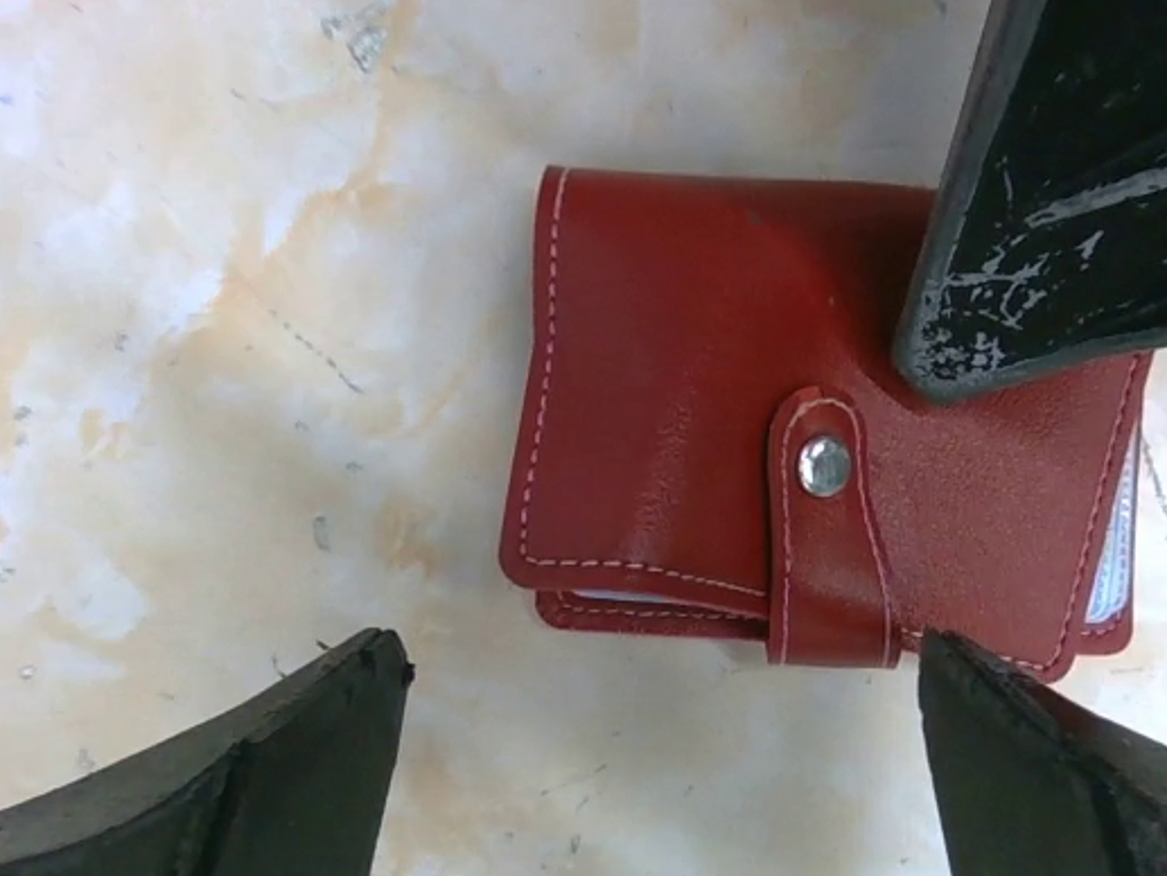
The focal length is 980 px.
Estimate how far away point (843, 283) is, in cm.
15.2
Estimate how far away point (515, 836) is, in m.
0.176
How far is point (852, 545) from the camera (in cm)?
15.2
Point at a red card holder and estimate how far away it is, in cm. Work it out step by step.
Pixel: (718, 283)
Edge pixels: (524, 404), (1135, 443)
Size in the image = sqrt((1135 - 524)^2 + (443 - 404)^2) = 612 px
Physical size: about 9.7 cm
Depth = focal length * physical size / size in the image = 980 * 9.7 / 612 = 15.5 cm
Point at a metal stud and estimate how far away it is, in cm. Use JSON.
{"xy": [825, 452], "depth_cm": 15.0}
